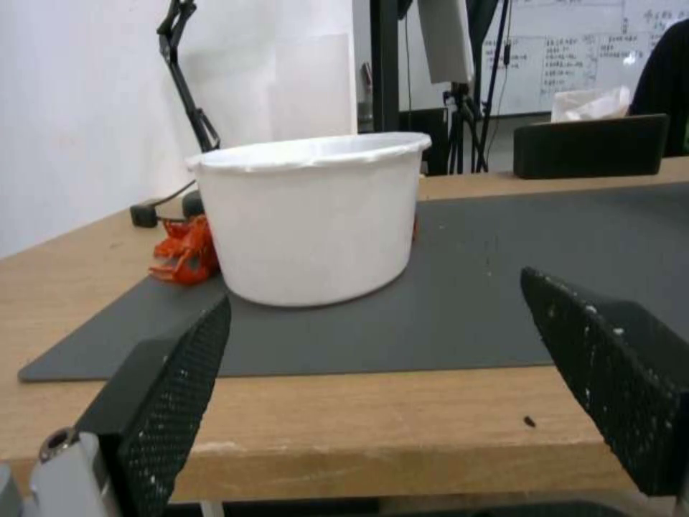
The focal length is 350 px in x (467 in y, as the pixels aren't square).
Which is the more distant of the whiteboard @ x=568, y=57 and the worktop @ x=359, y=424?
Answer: whiteboard
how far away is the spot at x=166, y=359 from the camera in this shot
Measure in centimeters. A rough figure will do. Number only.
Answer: 9
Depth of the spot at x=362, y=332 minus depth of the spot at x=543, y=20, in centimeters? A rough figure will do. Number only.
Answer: -203
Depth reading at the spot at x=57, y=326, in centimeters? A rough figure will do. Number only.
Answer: 30
